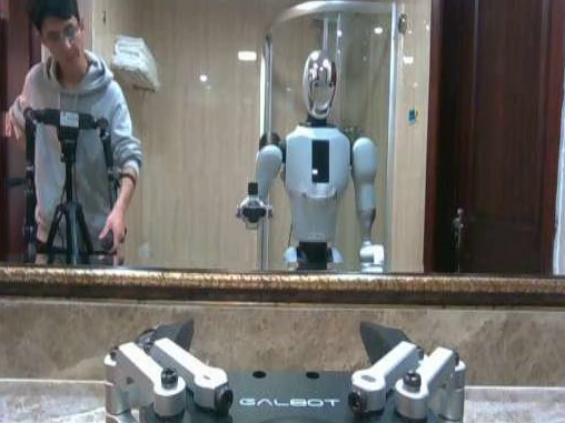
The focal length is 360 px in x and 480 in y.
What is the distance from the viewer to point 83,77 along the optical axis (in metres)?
0.898

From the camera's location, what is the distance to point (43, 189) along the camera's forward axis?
2.841 feet

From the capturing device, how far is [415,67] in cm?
129.6

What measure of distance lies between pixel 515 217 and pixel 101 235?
96.7cm

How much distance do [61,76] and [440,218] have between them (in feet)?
3.608

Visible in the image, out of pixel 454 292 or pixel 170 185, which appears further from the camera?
pixel 170 185

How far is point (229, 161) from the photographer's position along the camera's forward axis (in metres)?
1.590

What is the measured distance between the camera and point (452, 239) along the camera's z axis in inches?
44.28

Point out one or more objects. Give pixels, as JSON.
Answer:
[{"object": "mirror", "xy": [210, 107]}]

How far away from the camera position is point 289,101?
1637 millimetres

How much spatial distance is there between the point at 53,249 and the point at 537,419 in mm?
886

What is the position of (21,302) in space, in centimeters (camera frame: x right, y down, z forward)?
(-31.0, 8.1, 41.5)

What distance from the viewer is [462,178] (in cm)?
108.5

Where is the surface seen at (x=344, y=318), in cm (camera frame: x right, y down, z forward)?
(7.5, 9.8, 45.0)

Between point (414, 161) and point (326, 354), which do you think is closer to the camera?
point (326, 354)

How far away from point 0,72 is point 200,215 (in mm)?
1202

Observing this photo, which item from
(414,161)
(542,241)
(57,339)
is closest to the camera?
(57,339)

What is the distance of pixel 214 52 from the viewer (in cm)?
160.2
